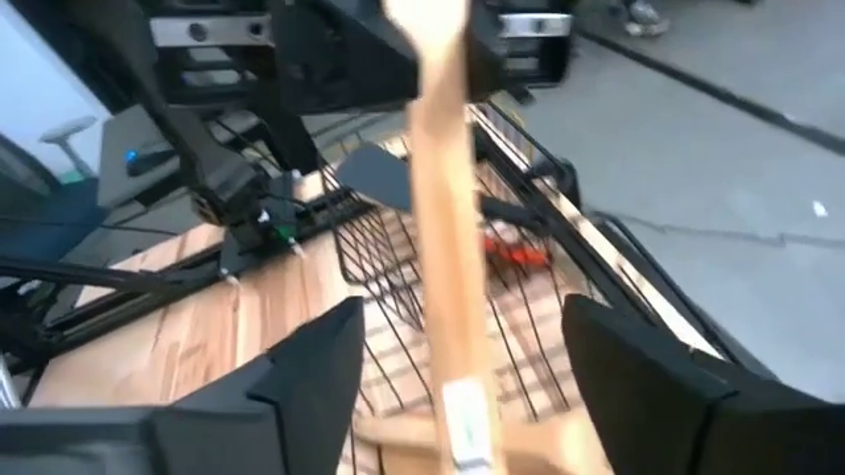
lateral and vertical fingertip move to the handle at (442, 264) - Left by 0.007 m, then up by 0.001 m
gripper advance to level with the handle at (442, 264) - 0.026 m
